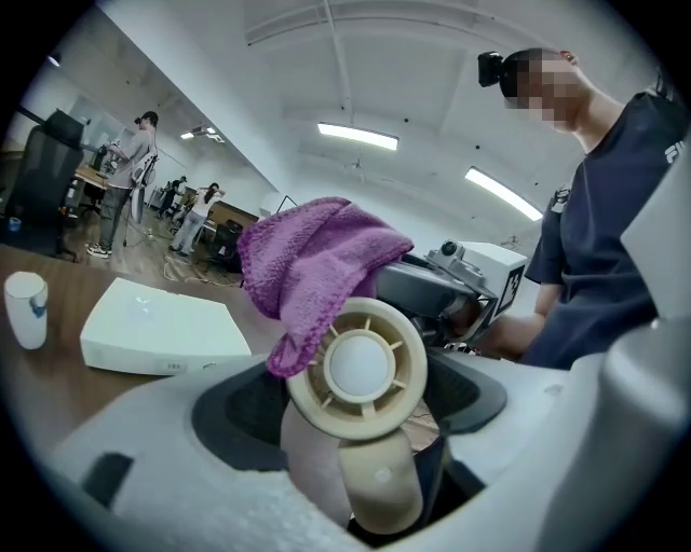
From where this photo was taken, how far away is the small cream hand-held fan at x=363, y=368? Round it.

Its depth is about 9 cm.

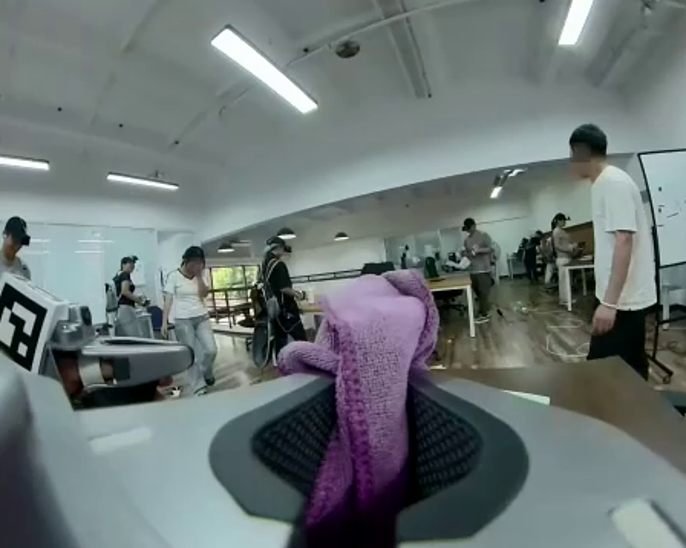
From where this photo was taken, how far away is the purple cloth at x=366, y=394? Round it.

Its depth is about 9 cm.

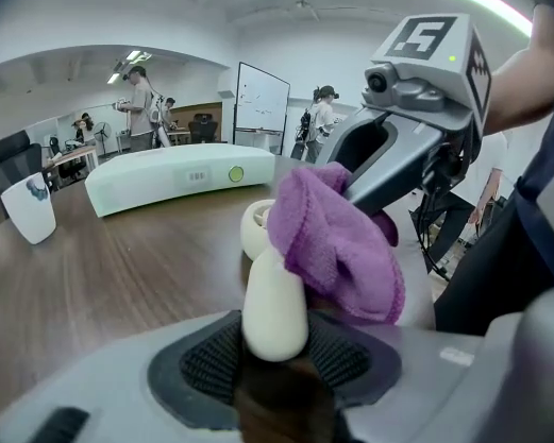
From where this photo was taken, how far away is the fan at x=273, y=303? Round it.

Its depth is about 9 cm.

